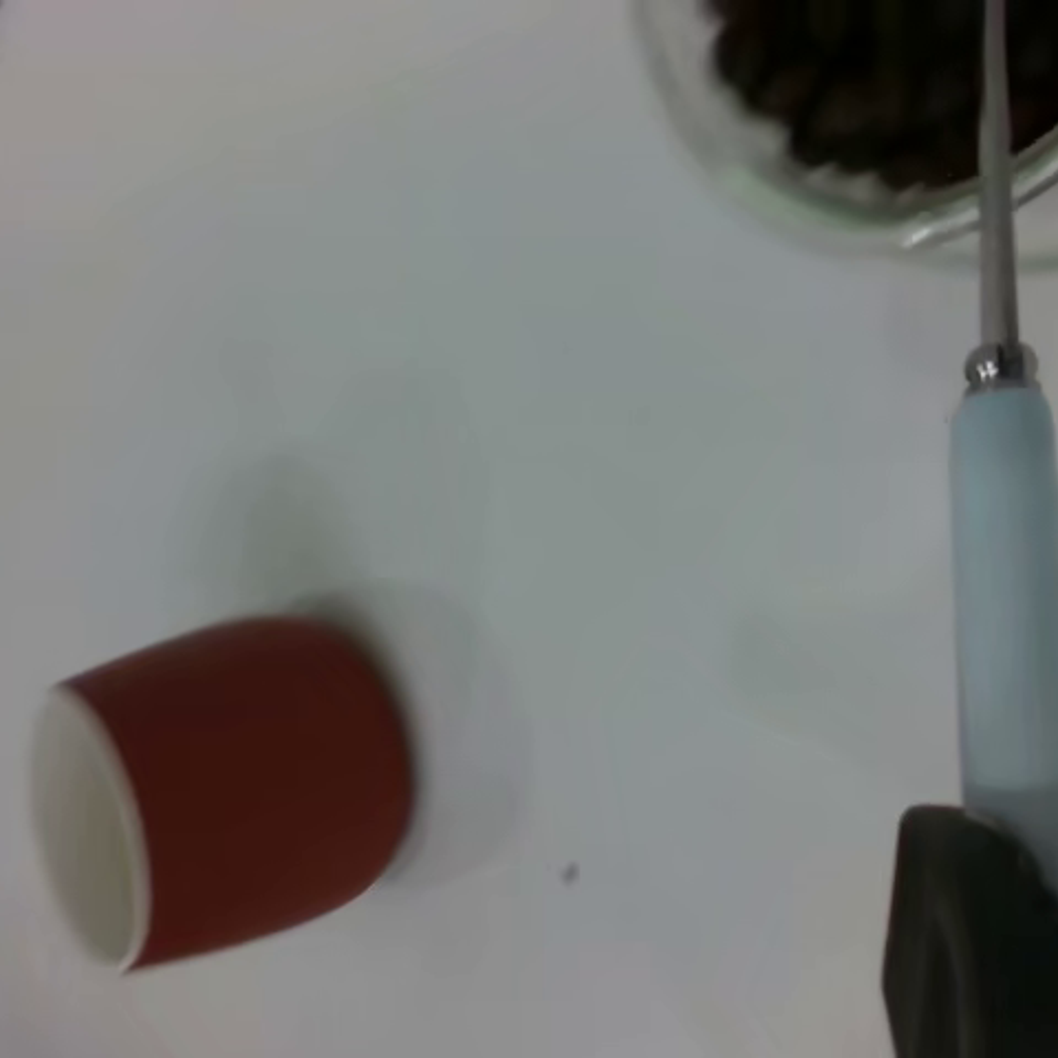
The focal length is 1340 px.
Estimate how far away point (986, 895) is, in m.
0.105
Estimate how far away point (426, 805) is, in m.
0.394
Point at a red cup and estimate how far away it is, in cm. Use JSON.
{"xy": [223, 772], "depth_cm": 35.3}
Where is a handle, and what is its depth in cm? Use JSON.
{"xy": [1026, 776], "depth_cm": 11.7}
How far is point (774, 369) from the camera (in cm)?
27.8
